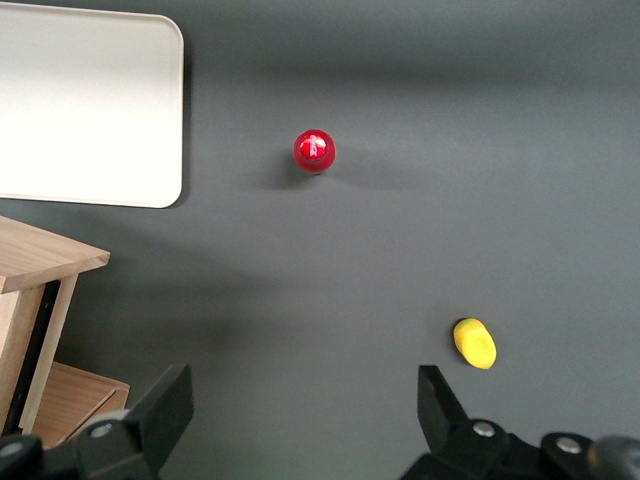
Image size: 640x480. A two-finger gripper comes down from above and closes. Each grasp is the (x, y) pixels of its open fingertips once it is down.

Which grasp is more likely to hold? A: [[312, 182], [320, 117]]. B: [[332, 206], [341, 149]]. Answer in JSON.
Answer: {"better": "A", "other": "slips"}

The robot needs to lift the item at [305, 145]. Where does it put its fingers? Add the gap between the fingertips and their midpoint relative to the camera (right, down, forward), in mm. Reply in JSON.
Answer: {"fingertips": [[284, 148], [343, 154]], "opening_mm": 68, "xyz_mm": [-12, -101, 440]}

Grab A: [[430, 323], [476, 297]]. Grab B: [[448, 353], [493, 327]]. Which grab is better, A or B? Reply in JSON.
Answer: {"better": "B", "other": "misses"}

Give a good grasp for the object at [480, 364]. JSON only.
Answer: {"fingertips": [[451, 349], [490, 331]]}

